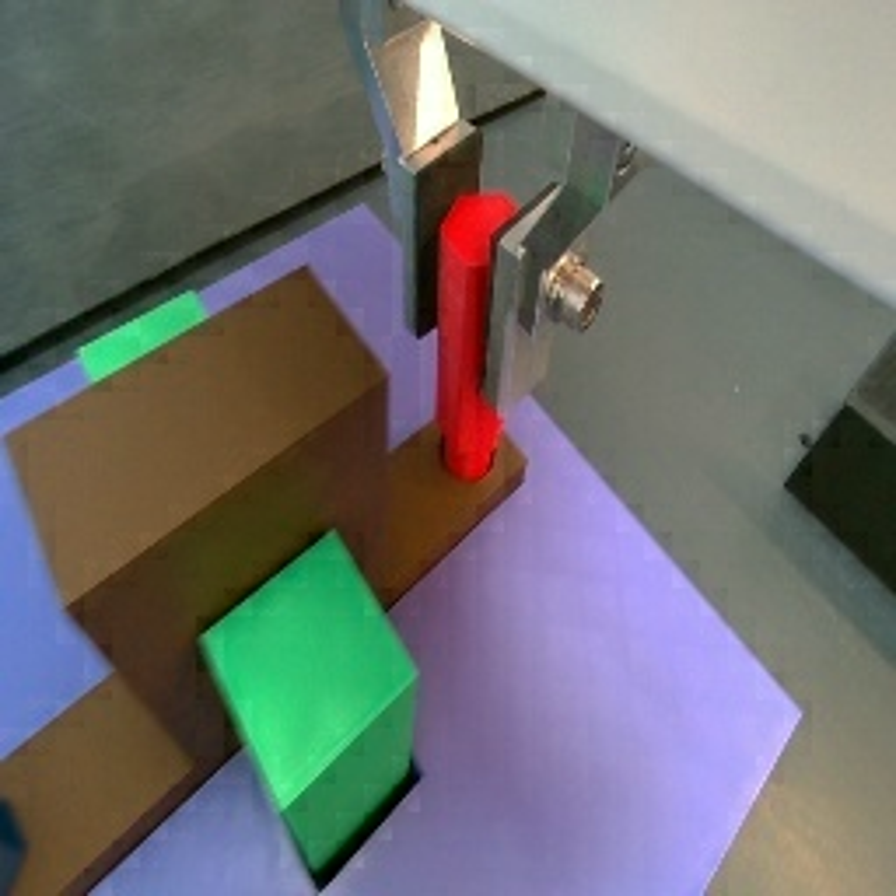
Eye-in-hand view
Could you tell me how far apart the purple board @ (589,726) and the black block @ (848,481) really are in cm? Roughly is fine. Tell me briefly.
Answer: Just about 18 centimeters.
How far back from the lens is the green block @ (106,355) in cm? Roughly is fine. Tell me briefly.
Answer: Maybe 13 centimeters.
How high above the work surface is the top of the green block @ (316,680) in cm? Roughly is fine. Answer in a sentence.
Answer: It reaches 11 centimeters.
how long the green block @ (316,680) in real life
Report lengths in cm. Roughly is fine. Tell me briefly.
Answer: Approximately 5 centimeters.
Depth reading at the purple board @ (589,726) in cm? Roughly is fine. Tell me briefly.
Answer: About 16 centimeters.
